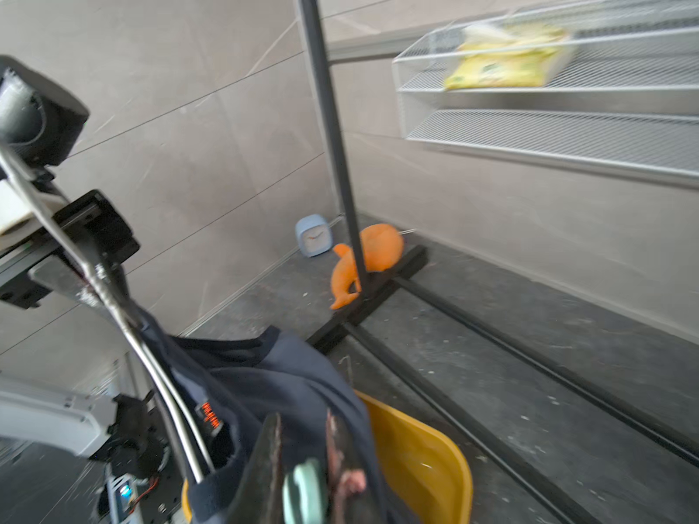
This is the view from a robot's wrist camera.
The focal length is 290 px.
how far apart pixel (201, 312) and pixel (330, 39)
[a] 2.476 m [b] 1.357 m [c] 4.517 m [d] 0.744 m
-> [d]
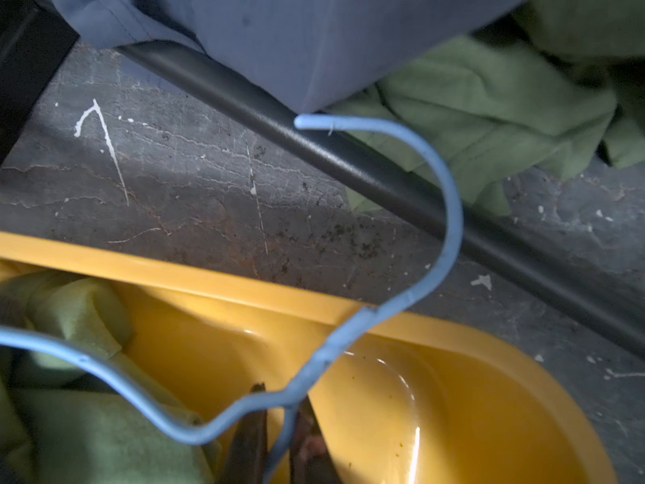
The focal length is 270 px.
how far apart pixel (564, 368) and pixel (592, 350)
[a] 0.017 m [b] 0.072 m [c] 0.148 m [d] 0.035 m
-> [a]
